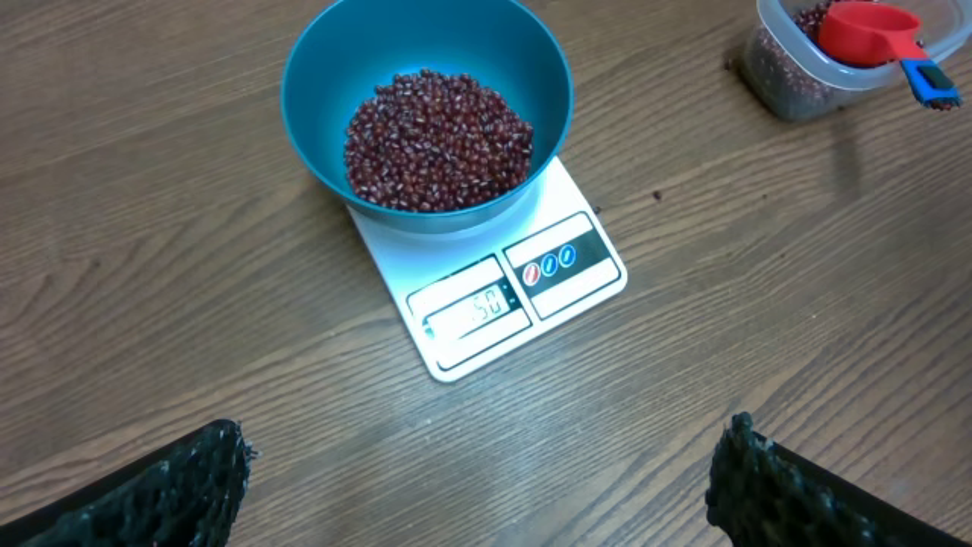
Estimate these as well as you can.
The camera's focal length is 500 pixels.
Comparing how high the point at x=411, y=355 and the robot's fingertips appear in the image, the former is higher.
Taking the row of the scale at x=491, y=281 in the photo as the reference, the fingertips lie below it.
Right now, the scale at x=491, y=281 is 9 in from the gripper tips.
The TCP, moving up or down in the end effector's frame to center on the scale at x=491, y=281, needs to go 3 in down.
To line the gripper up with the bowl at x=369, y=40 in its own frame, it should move 3 in left and 3 in up.
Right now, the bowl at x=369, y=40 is 12 in from the gripper tips.
